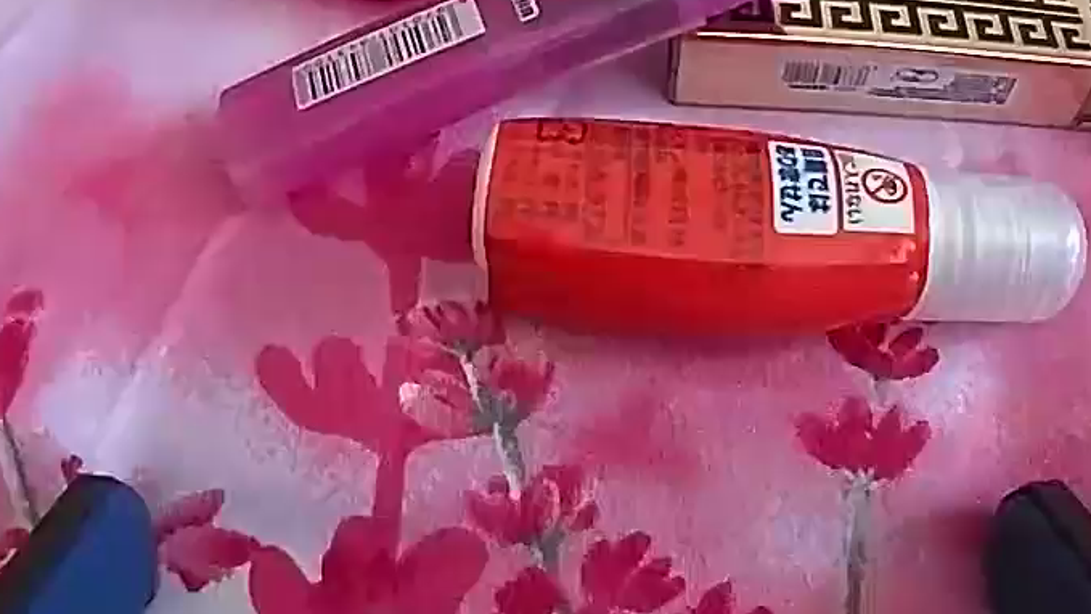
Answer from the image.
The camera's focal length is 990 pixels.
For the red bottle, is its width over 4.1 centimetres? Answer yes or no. no
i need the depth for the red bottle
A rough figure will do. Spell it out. eleven centimetres
